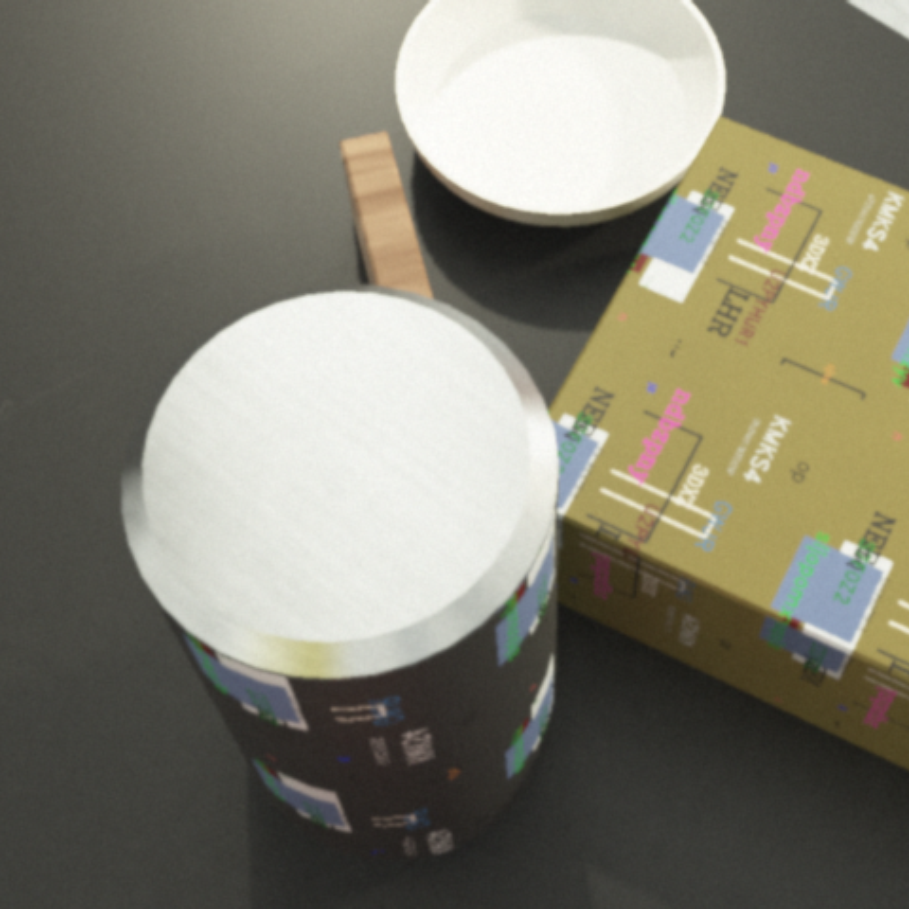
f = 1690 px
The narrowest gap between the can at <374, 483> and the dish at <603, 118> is 9 centimeters.
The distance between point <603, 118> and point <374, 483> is 20 centimeters.
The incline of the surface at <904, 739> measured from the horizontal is 90 deg.
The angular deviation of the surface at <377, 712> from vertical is 0 deg.
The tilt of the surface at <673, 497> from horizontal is 0 deg.
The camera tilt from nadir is 27 deg.
